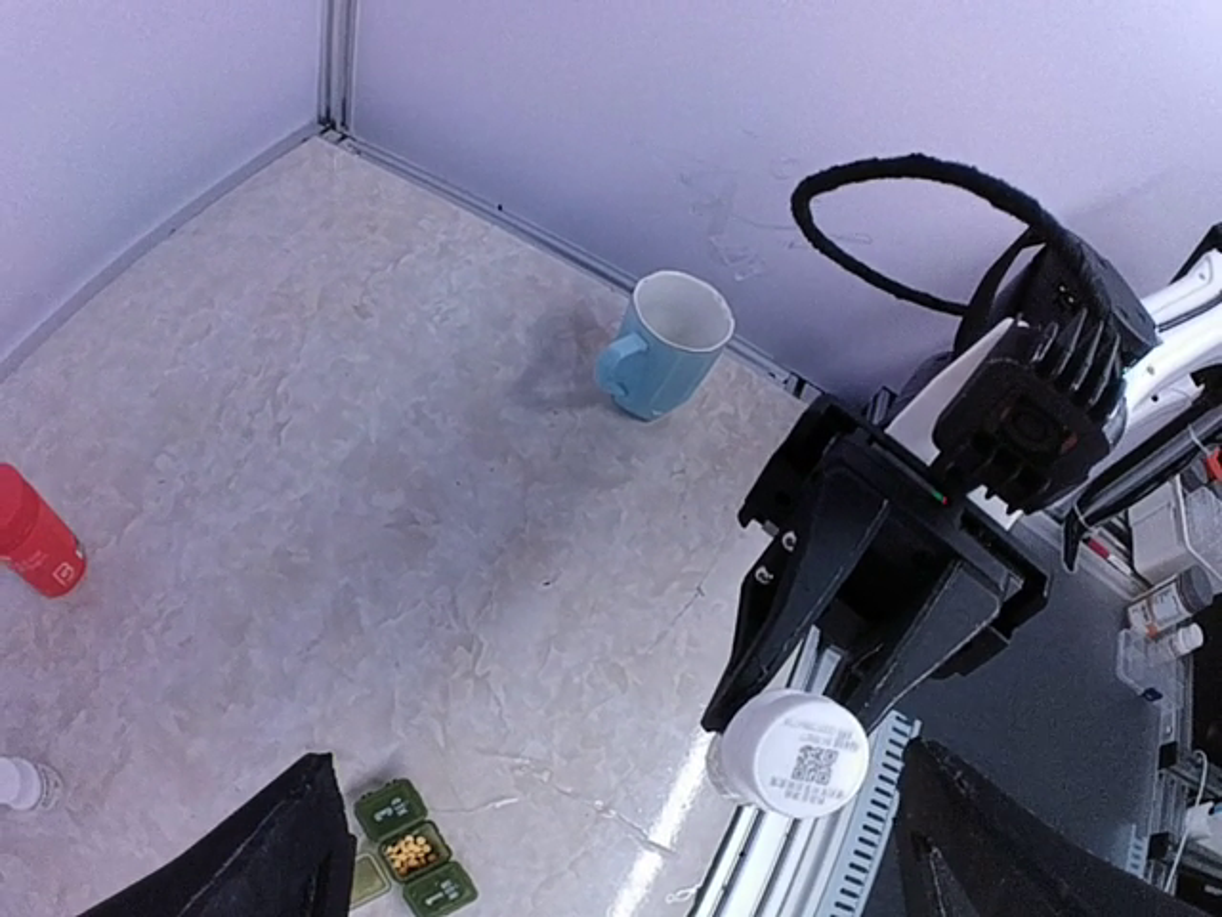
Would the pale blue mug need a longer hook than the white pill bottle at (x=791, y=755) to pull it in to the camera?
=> yes
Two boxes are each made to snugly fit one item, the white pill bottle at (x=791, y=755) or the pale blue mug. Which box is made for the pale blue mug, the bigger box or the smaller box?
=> the bigger box
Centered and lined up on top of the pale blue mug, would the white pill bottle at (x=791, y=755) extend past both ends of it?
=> no
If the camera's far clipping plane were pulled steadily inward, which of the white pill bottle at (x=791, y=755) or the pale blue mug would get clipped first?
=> the pale blue mug
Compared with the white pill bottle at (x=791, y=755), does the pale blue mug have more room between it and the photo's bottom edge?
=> yes
